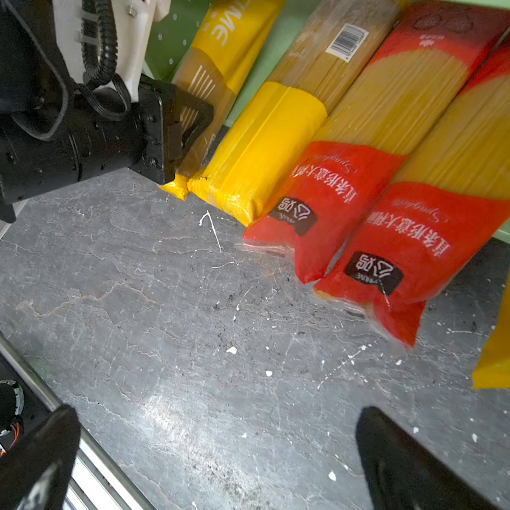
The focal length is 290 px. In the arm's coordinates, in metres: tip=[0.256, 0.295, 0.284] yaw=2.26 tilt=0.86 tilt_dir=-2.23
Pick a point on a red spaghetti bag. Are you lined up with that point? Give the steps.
Red spaghetti bag: at (430, 54)
Spot straight below the gripper: (280, 387)
Error right in the image: about 0.154 m
Error up in the image: about 0.250 m
Image right, in the arm's axes = (cos(yaw), sin(yaw)) = (cos(2.26), sin(2.26)) = (-0.636, 0.772)
Image up, in the arm's axes = (-sin(yaw), cos(yaw)) = (-0.772, -0.636)
Move = error right * image right + error up * image up = 0.154 * (-0.636, 0.772) + 0.250 * (-0.772, -0.636) = (-0.291, -0.040) m
Goal = tip + move = (0.256, 0.295) + (-0.291, -0.040) = (-0.035, 0.255) m
Length of the move = sqrt((-0.291)^2 + (-0.040)^2) = 0.294 m
Lined up (within 0.02 m)? 0.294 >= 0.02, so no
